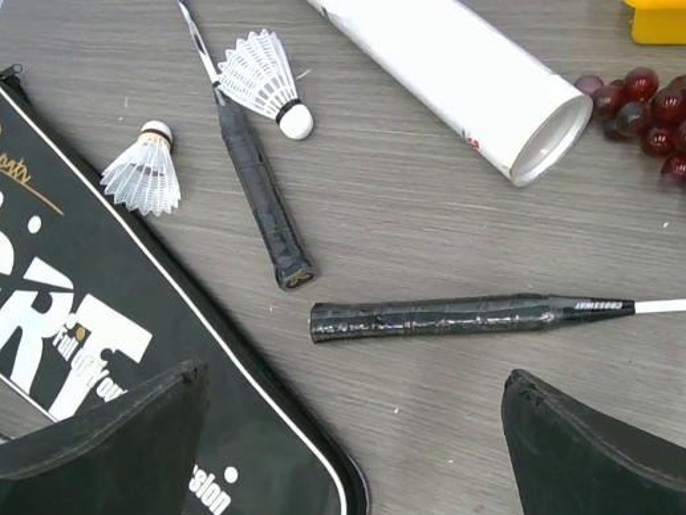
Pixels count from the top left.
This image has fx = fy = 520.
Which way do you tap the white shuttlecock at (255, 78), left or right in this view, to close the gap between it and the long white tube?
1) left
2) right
2
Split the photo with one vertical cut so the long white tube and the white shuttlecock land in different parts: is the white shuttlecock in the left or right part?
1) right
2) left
2
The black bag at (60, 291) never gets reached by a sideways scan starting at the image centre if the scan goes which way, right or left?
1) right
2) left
1
